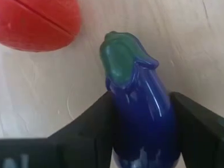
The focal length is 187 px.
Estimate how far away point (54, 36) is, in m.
0.079
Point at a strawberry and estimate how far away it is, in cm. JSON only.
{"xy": [22, 10], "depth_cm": 6.5}
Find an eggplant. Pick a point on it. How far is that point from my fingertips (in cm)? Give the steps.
Where the fingertips would meet: at (147, 101), depth: about 10.9 cm
Eggplant: at (141, 111), depth: about 7.8 cm
Ahead = object depth - fingertip depth = 7.8 - 10.9 = -3.1 cm
Right of the fingertips: about -0.5 cm
Down from the fingertips: about -0.1 cm
Distance = sqrt(ahead^2 + right^2 + down^2) = sqrt((-3.1)^2 + (-0.5)^2 + (-0.1)^2) = 3.1 cm
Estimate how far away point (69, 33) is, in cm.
8.4
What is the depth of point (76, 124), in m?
0.064
